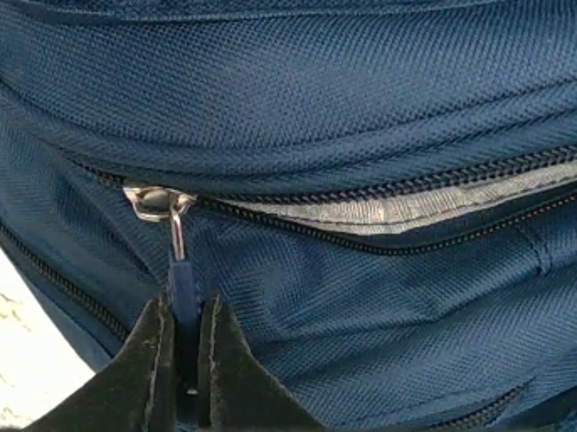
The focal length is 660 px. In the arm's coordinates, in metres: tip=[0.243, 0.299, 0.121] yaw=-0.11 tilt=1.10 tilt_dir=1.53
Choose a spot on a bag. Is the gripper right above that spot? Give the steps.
Bag: at (416, 79)
Spot straight below the gripper: (194, 317)
Error right in the image ≈ 0.047 m
Error up in the image ≈ 0.038 m
Image right, in the arm's axes = (cos(yaw), sin(yaw)) = (cos(-0.11), sin(-0.11)) = (0.994, -0.110)
Image up, in the arm's axes = (-sin(yaw), cos(yaw)) = (0.110, 0.994)
Move = error right × image right + error up × image up = 0.047 × (0.994, -0.110) + 0.038 × (0.110, 0.994) = (0.051, 0.033) m
Target = tip + move = (0.243, 0.299) + (0.051, 0.033) = (0.294, 0.332) m
Distance to move = √(0.051² + 0.033²) = 0.061 m
Lined up (within 0.02 m)? 0.061 ≥ 0.02, so no
